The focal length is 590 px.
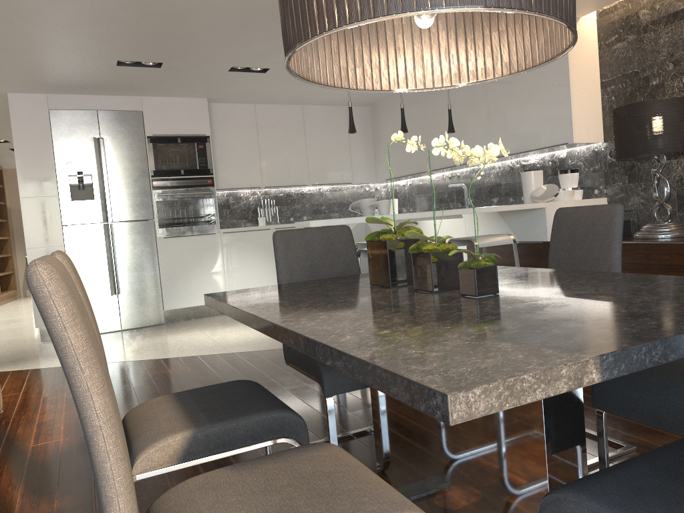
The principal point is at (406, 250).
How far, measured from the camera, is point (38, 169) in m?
5.91

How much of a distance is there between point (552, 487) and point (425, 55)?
1.14 meters

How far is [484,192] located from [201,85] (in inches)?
126

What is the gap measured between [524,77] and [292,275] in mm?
3571

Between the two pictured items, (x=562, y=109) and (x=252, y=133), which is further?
(x=252, y=133)

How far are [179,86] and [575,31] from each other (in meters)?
5.49

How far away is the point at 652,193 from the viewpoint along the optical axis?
4241 millimetres

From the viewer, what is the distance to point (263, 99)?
23.1 ft

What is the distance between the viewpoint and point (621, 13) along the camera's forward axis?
4.73 m

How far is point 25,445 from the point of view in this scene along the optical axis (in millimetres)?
2910

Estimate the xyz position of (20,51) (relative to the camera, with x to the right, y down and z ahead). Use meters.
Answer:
(-3.01, -1.56, 4.58)

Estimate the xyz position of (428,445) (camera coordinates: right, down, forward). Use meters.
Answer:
(0.06, 0.57, 1.73)

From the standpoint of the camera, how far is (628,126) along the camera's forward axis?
4.04 metres

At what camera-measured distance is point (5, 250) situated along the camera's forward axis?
1096cm

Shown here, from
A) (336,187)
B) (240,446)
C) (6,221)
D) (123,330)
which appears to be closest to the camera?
(240,446)

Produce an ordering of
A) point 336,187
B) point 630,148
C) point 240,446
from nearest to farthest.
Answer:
point 240,446 → point 630,148 → point 336,187

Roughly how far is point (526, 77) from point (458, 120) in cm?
112

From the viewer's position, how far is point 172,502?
1.12m

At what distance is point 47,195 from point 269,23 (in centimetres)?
324

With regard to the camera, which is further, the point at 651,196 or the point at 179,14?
the point at 651,196

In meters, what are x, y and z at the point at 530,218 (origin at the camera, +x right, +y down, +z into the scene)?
(1.02, -0.26, 4.88)

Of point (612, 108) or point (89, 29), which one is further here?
point (612, 108)

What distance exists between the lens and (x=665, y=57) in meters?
4.42
